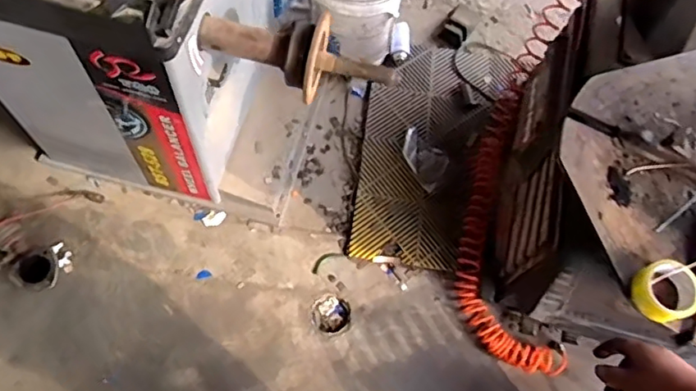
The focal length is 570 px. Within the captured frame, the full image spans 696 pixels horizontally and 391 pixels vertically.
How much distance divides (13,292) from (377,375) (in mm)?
922

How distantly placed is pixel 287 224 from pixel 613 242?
2.722 feet

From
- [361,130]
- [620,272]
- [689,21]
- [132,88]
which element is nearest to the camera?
[620,272]

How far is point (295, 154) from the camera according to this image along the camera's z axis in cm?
158.9

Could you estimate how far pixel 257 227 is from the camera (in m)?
1.532

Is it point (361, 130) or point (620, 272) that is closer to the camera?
point (620, 272)

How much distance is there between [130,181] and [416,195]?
0.770m

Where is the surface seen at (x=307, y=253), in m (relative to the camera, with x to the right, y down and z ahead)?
(-0.108, 0.154, 1.517)

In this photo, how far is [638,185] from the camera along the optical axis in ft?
3.336

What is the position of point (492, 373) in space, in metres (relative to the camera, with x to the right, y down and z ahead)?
(0.375, 0.464, 1.502)

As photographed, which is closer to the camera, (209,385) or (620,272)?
(620,272)

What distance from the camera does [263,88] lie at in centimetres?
153.0

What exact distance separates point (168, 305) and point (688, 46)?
1.377m

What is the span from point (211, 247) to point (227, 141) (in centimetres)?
28.5

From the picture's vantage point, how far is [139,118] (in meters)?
1.197

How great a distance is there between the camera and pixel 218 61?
46.58 inches

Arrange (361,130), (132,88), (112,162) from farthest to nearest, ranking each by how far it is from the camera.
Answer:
(361,130) → (112,162) → (132,88)

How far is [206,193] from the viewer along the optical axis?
59.24 inches

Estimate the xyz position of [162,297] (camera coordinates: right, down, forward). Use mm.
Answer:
(-469, 258, 1449)

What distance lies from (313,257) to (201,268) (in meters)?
0.293

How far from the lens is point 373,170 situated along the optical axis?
160.5cm

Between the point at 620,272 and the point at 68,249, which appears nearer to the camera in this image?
the point at 620,272

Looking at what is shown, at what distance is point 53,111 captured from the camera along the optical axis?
125.4 centimetres
